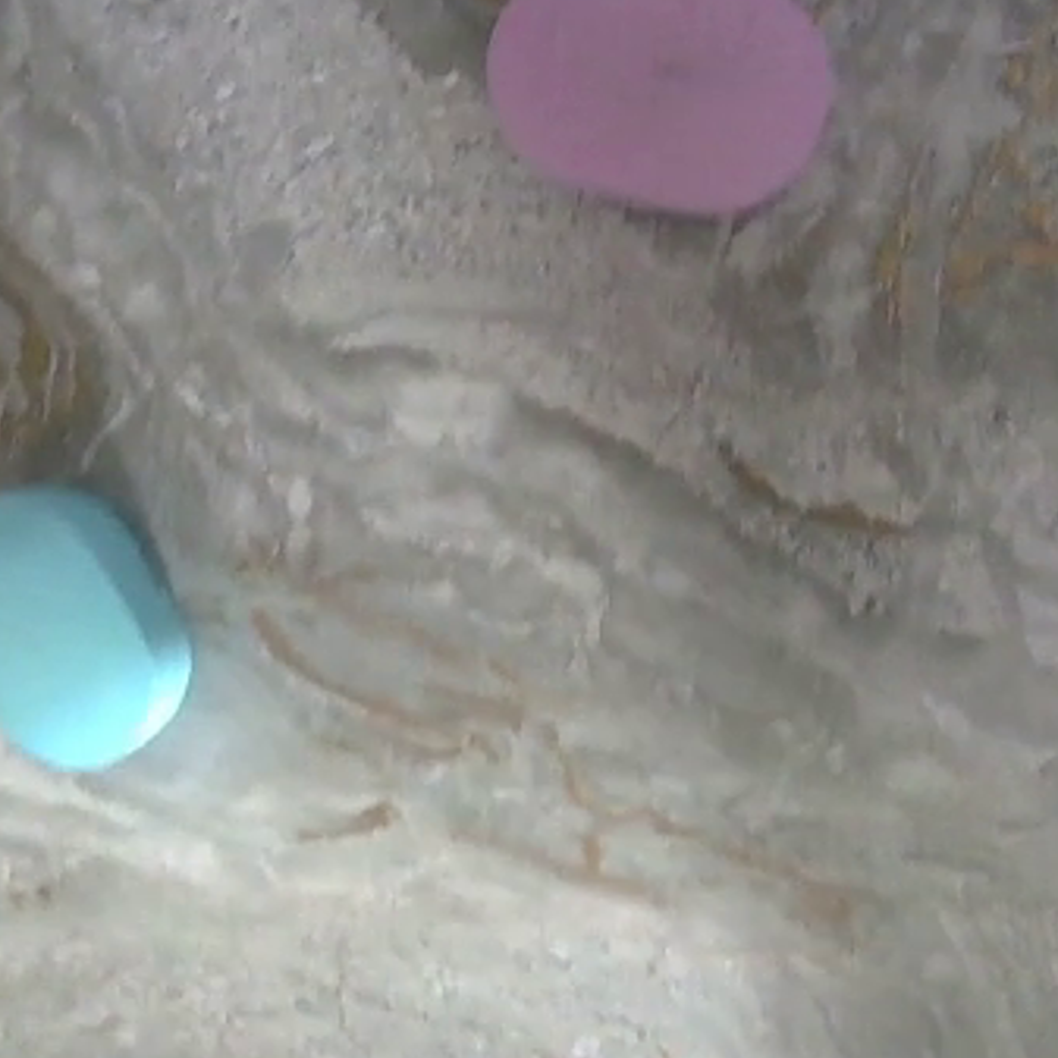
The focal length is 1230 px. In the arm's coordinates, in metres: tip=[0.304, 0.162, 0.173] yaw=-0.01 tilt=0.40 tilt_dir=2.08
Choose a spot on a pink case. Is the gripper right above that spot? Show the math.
Pink case: pixel (657, 80)
Going straight down, the gripper lands at: (670, 621)
Offset right in the image ≈ 0.000 m
Offset up in the image ≈ 0.099 m
Image right, in the arm's axes = (cos(yaw), sin(yaw)) = (cos(-0.01), sin(-0.01)) = (1.000, -0.010)
Image up, in the arm's axes = (-sin(yaw), cos(yaw)) = (0.010, 1.000)
Move = offset right · image right + offset up · image up = 0.000 · (1.000, -0.010) + 0.099 · (0.010, 1.000) = (0.001, 0.099) m
New position = tip + move = (0.304, 0.162) + (0.001, 0.099) = (0.305, 0.261) m
Distance to move = √(0.001² + 0.099²) = 0.099 m
Lined up (within 0.02 m)? 0.099 ≥ 0.02, so no
